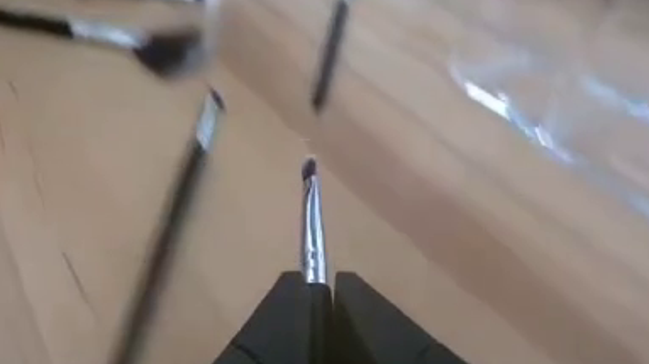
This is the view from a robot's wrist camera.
point 326,198 vs point 160,297 depth delta = 4 cm
deeper of point 636,188 and point 121,27 = point 121,27
point 53,337 distance from viewpoint = 14 cm
nearest to cam (point 554,143|point 175,312) = point 175,312
point 636,188–point 121,27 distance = 24 cm
